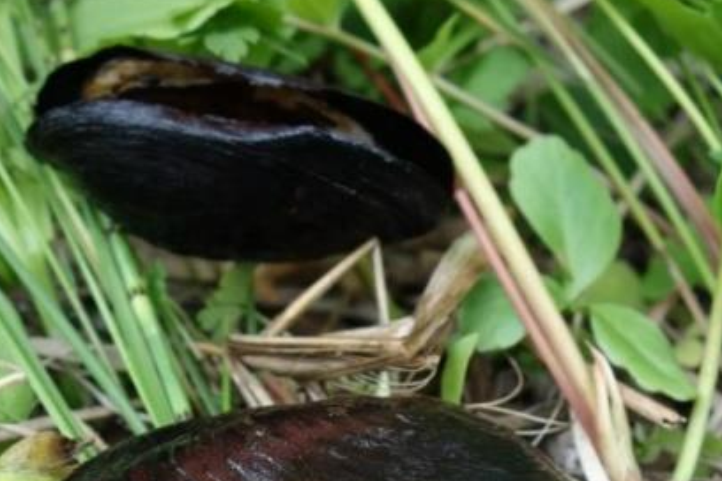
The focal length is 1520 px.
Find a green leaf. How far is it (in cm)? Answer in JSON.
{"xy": [567, 209], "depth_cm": 28.0}
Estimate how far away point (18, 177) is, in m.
0.287
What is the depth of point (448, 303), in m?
0.278
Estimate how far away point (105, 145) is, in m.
0.267
